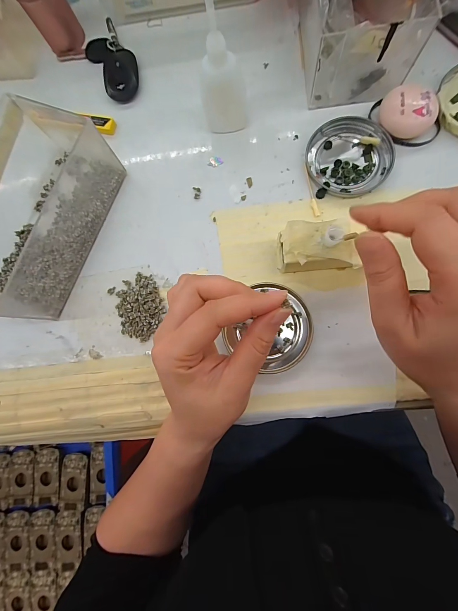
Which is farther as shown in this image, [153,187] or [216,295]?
[153,187]

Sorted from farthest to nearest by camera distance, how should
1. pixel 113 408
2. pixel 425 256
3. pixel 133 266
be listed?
pixel 133 266 > pixel 113 408 > pixel 425 256

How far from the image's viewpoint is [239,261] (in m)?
0.275

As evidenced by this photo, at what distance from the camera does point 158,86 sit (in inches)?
12.28

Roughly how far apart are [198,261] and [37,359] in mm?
192

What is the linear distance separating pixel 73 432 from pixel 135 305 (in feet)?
0.441

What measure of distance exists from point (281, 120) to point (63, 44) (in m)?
0.270

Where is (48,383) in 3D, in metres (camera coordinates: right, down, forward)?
(-0.176, 0.077, 0.275)

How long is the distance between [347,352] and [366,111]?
9.32 inches

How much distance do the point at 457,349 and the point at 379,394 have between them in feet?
0.367

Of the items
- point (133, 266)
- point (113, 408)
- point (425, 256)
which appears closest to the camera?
point (425, 256)

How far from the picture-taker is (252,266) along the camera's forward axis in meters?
0.272

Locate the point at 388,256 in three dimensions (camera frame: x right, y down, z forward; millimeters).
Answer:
(85, -26, 151)

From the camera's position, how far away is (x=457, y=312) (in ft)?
0.447

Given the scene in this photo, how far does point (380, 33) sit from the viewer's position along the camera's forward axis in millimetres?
219

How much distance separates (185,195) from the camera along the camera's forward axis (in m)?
0.290

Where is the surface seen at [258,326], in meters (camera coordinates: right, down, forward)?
(0.017, 0.012, 0.168)

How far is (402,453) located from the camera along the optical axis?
360 millimetres

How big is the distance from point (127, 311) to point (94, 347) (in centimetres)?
5.0

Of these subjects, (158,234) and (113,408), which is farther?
(158,234)

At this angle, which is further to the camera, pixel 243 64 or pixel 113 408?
pixel 243 64

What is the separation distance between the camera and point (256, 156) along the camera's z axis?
0.943 feet

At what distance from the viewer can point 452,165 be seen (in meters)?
0.264
